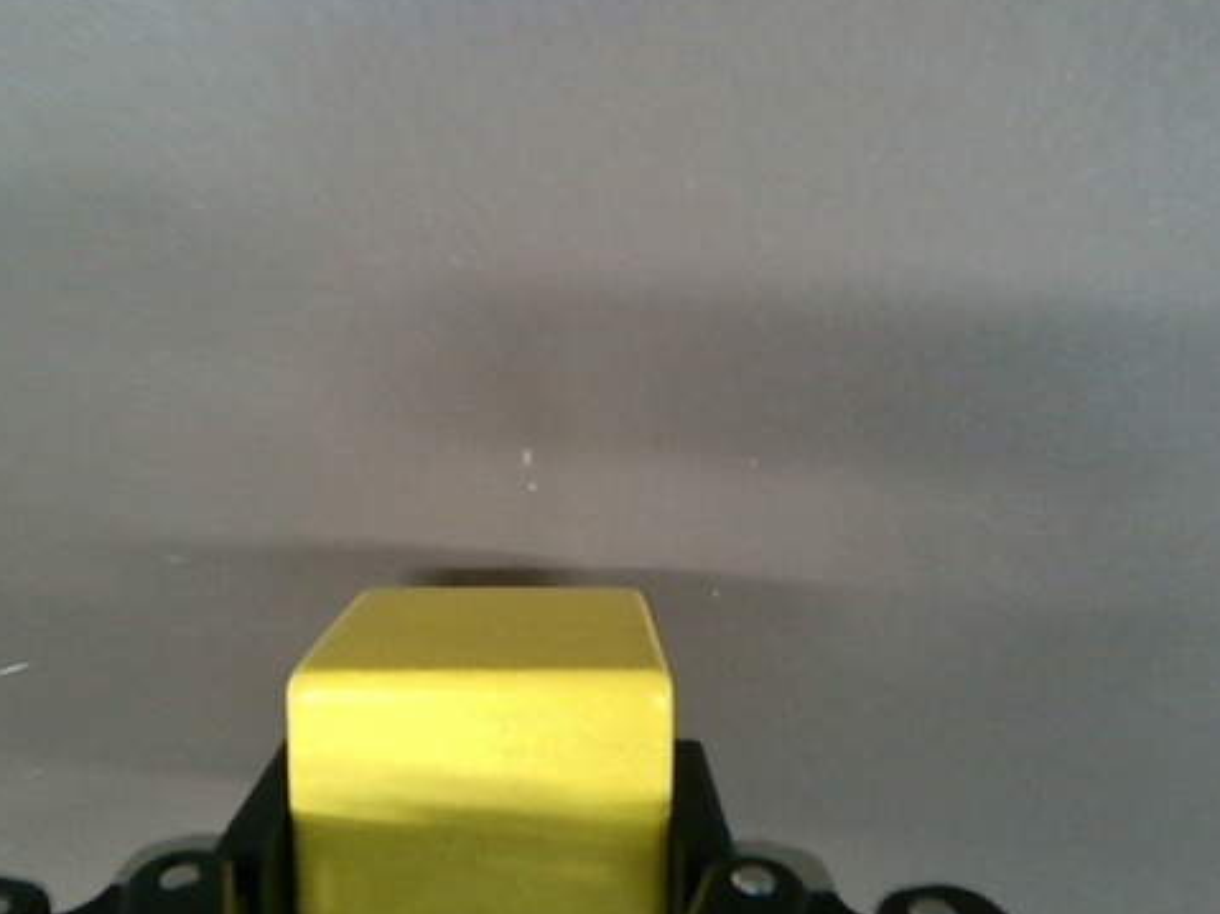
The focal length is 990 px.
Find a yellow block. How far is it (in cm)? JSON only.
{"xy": [475, 731], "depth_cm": 13.3}
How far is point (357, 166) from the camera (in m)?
0.171
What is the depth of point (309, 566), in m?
0.190
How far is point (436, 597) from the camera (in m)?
0.176
